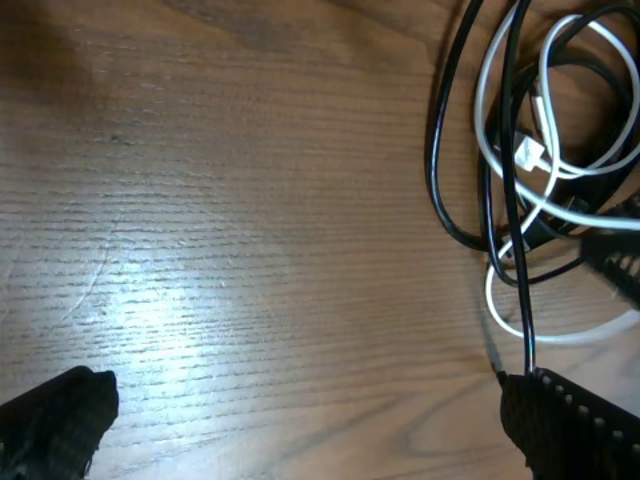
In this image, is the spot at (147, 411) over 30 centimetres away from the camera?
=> no
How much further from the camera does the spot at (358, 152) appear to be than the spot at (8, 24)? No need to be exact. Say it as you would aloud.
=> six centimetres
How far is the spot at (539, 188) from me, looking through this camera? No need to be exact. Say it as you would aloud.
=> twenty-four centimetres
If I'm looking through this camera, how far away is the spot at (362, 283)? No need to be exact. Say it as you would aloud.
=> twenty-one centimetres
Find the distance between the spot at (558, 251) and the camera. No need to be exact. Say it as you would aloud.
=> twenty-seven centimetres
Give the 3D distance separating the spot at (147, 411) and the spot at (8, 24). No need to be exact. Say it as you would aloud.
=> sixteen centimetres
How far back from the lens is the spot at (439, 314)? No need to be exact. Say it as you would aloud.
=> twenty-five centimetres
